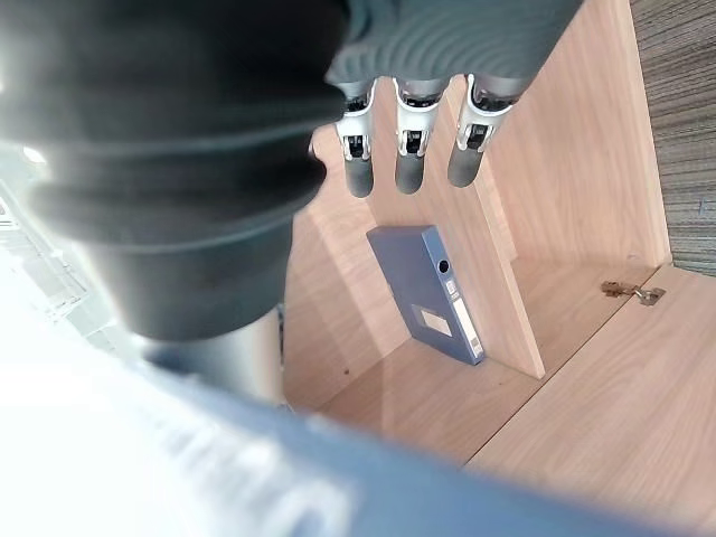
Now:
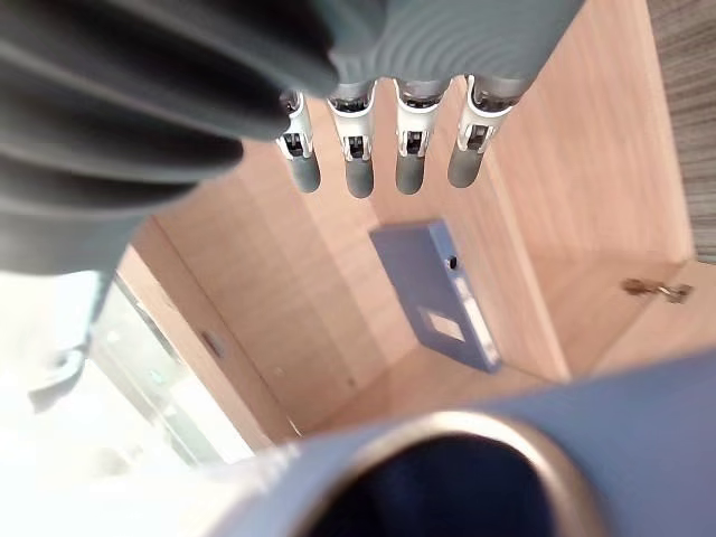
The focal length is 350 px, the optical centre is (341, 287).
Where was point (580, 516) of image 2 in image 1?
moved
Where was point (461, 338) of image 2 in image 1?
[449, 334]
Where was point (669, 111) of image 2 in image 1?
[651, 126]
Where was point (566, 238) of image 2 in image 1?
[553, 241]
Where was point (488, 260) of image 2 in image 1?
[474, 264]
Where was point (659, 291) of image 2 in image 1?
[634, 293]
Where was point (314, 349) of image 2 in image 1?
[314, 341]
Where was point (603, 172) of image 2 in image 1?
[588, 181]
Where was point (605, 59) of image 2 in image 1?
[592, 76]
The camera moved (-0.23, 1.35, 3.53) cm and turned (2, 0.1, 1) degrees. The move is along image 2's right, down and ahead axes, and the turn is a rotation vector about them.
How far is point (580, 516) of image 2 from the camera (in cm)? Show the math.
Match in image 1: it moved, so can't triangulate
Depth by eye ≈ 8.6 cm
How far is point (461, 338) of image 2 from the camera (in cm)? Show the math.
Match in image 1: (449, 334)
Lens distortion: small
Without the rotation = (449, 334) rotated by (-2, -0.1, -1) degrees = (450, 345)
Disparity in x = 450 - 461 = -11 px
Pixels from centre = 450 - 341 = 109 px
Depth = (focal length · move right - pixels from centre · move ahead) / disparity = (350 · (-0.23) - 109 · 3.53) / (-11) = (-80.5 - 384.77) / (-11) = -465.27 / (-11) = 42.3 cm
